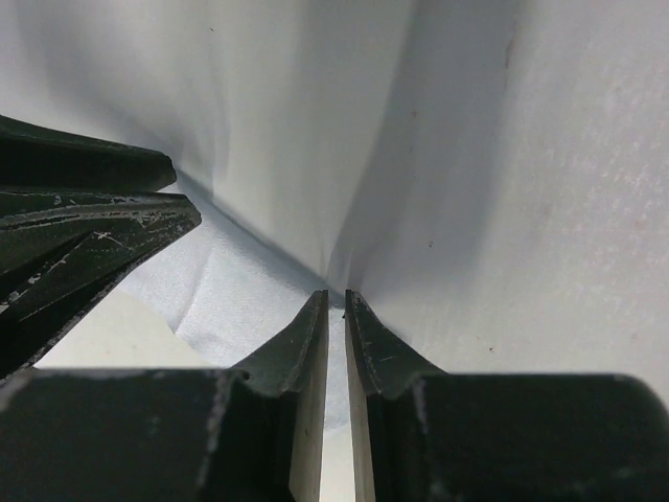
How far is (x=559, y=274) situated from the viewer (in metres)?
0.122

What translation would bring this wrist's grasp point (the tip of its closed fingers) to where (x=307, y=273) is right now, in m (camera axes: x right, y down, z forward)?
(-0.011, -0.009, 0.006)

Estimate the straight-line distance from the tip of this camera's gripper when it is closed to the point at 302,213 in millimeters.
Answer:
33

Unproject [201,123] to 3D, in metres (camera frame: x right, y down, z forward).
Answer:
(-0.050, -0.047, 0.148)

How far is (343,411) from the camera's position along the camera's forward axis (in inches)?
6.89

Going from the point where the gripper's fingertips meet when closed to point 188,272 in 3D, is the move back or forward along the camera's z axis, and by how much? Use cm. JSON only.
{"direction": "forward", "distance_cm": 2.8}

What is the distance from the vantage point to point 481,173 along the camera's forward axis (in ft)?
0.393

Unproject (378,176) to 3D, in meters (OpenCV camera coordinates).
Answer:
(0.013, -0.025, 0.131)

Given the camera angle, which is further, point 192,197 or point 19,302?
point 192,197

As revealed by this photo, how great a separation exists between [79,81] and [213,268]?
91 millimetres

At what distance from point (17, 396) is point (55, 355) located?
262mm

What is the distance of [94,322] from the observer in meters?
0.218

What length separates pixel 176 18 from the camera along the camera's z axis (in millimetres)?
136

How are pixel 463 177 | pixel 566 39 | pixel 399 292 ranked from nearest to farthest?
pixel 566 39 → pixel 463 177 → pixel 399 292

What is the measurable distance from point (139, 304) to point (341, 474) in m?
0.127

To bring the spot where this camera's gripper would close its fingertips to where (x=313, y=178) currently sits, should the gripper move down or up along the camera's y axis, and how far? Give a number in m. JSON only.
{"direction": "up", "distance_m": 0.043}

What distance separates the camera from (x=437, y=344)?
0.481 ft

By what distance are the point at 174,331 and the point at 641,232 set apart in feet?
0.615

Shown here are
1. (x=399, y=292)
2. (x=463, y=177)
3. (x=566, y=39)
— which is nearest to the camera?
(x=566, y=39)

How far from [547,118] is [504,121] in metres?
0.011

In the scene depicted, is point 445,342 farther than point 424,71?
Yes

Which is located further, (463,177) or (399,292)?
(399,292)

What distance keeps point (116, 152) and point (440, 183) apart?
10.9 cm

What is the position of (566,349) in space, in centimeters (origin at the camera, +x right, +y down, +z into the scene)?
(7.3, 3.1, 13.0)

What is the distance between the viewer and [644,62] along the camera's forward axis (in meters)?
0.097

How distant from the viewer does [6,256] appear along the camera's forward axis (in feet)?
0.350

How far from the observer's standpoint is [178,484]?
0.030m
